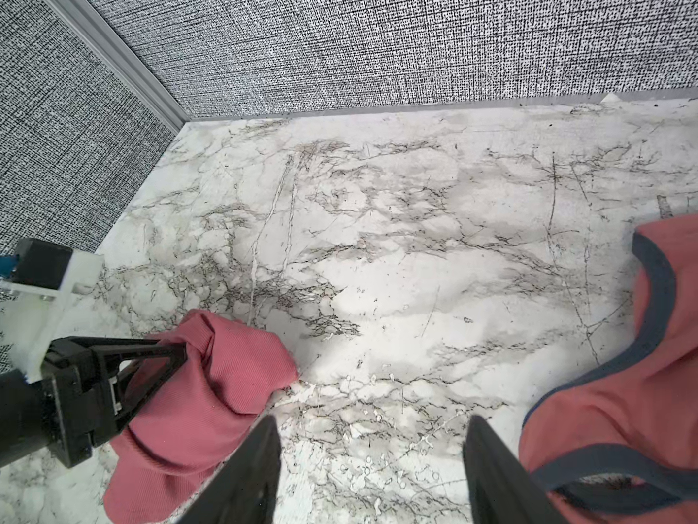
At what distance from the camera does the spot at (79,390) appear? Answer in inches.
roughly 9.8 in

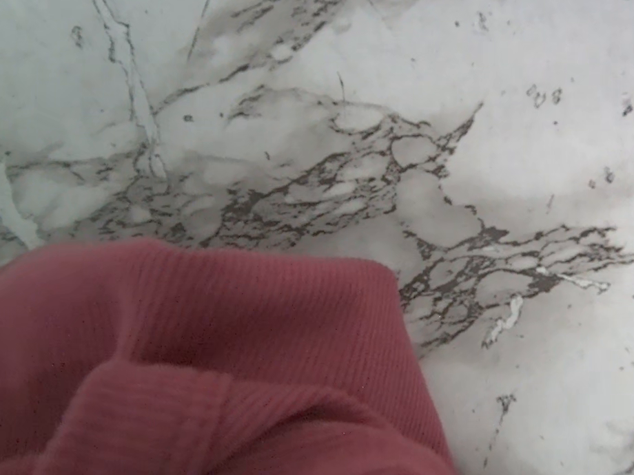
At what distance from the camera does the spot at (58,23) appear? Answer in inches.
roughly 6.5 in

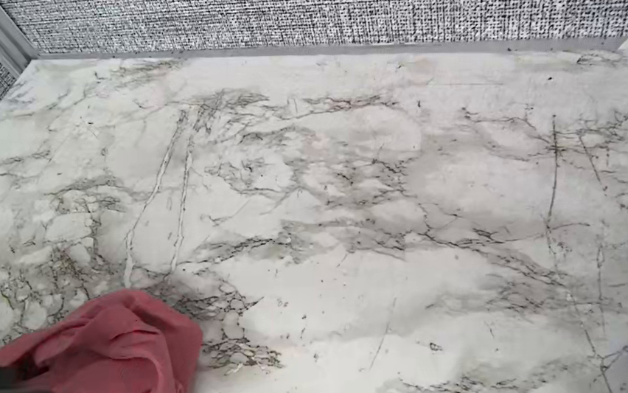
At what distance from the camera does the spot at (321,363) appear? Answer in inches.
roughly 14.0 in

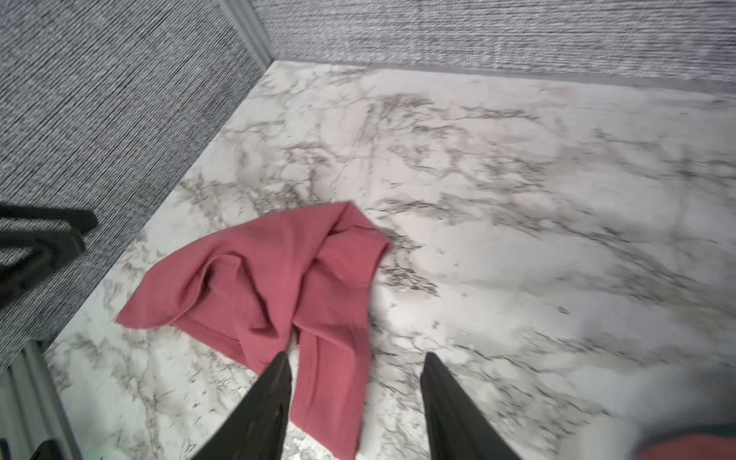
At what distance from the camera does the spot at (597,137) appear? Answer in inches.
roughly 11.7 in

